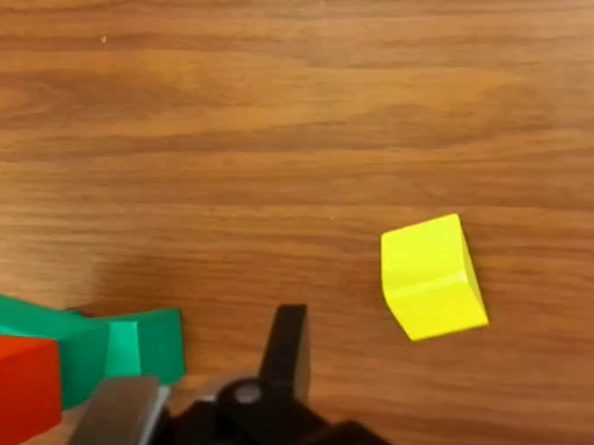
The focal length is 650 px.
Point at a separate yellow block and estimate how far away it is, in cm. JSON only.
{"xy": [433, 278], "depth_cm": 21.2}
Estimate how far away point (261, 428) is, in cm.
10.4
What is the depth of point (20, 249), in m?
0.297
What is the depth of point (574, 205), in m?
0.230
